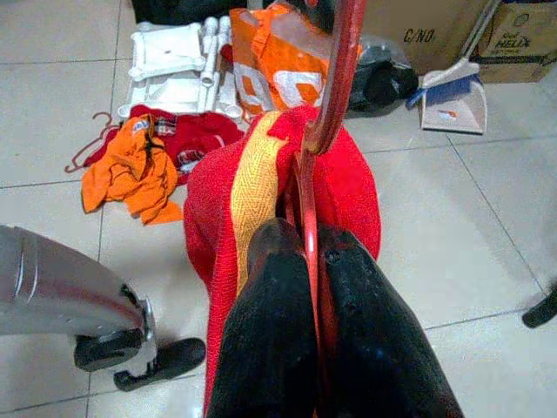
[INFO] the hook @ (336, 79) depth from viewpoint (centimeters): 5.8
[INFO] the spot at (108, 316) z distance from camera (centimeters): 41.5
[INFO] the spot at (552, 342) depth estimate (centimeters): 81.1
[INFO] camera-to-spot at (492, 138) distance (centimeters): 115.0
